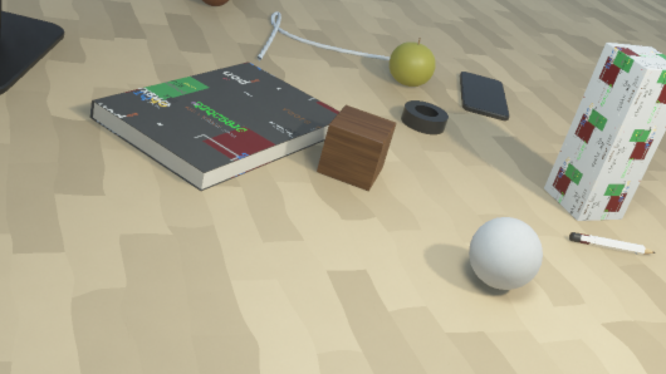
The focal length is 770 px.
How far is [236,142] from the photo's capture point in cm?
81.1

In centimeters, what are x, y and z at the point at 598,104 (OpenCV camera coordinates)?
(29.5, -9.1, 85.3)

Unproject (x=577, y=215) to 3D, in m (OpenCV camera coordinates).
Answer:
(0.280, 0.032, 0.887)

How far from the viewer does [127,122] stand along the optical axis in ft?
2.60

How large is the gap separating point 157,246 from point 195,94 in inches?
10.49

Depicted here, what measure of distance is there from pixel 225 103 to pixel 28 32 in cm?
27.7

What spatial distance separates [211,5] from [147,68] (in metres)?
0.28

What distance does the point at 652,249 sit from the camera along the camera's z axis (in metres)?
0.87

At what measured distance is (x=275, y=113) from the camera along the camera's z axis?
0.89 meters

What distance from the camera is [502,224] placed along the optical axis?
0.71 metres

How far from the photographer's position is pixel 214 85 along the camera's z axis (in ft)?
3.00

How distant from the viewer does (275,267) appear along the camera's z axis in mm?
681

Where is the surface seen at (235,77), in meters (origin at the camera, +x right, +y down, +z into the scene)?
(-0.120, -0.135, 0.951)

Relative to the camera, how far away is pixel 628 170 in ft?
2.85

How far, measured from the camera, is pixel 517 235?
0.70 metres
